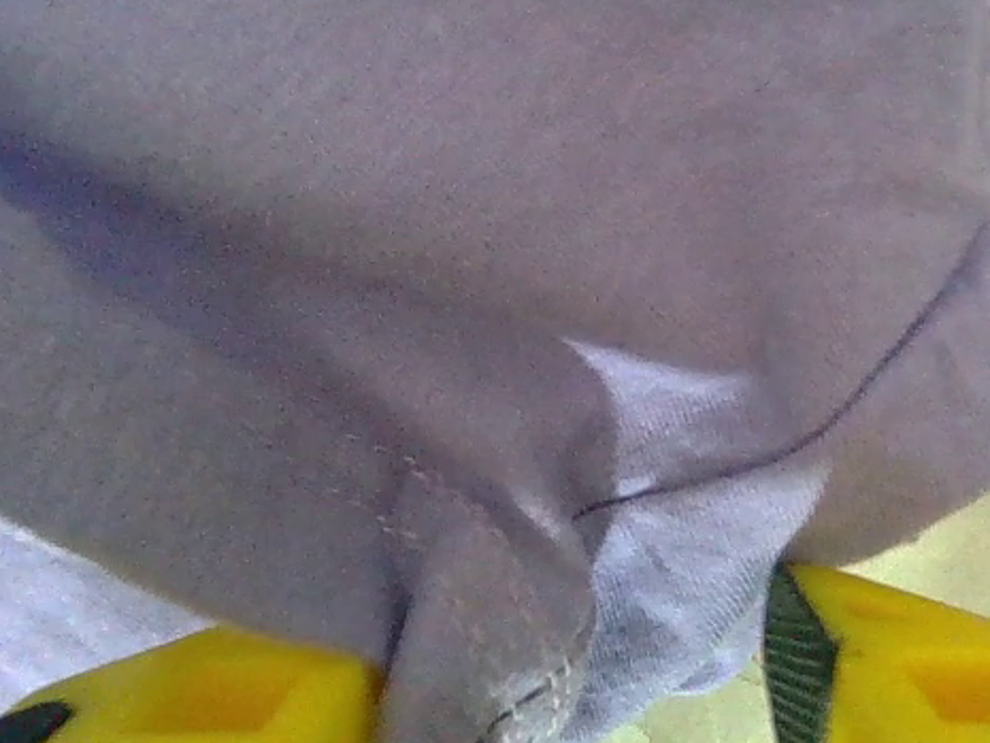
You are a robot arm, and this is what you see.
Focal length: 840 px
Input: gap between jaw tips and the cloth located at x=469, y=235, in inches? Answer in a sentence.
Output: That's about 1.7 inches.
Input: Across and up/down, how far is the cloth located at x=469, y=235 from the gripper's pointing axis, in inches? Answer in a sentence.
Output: Go 0.6 inches to the left and 1.5 inches up.
